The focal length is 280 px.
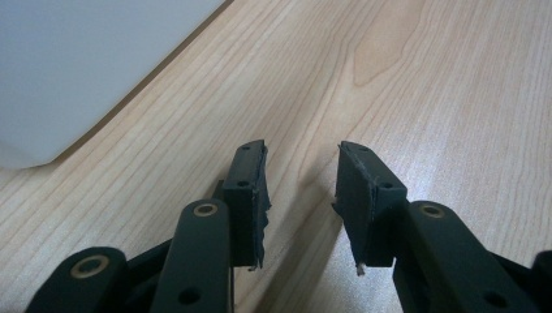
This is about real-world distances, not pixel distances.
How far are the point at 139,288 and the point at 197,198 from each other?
0.158 ft

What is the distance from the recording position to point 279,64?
0.451ft

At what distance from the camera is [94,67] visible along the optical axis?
97 mm

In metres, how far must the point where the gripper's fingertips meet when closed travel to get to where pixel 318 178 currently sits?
0.008

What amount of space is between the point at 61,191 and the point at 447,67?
0.602 feet

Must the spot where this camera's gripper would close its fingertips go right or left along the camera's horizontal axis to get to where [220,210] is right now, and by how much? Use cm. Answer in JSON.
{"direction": "left", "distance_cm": 2.3}

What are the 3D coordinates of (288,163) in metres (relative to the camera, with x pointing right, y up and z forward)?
(0.005, -0.003, 0.116)

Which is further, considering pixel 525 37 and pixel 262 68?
pixel 525 37

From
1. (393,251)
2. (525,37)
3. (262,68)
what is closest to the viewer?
(393,251)

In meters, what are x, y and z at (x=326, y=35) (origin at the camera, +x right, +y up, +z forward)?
(0.026, 0.063, 0.148)

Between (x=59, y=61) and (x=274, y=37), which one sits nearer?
(x=59, y=61)

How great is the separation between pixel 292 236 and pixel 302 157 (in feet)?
0.107

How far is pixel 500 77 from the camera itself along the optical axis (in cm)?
14.5

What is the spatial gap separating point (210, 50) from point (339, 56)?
0.064 m

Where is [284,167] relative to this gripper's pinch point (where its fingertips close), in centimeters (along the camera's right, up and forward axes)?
(-0.6, 0.3, 0.2)

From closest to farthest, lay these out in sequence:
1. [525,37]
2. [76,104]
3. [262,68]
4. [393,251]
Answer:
[393,251] < [76,104] < [262,68] < [525,37]

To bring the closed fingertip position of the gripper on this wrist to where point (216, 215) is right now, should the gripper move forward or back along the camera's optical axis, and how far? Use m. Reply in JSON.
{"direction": "back", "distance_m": 0.046}

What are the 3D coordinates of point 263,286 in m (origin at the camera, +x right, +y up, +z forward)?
(-0.004, -0.044, 0.096)

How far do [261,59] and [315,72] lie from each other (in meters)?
0.027

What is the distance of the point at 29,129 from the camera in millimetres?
87

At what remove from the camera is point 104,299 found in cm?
4.8

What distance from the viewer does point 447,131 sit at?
0.422ft

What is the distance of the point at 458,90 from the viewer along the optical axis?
0.139 m

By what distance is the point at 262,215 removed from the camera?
8.4cm

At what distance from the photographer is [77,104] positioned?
0.098 metres
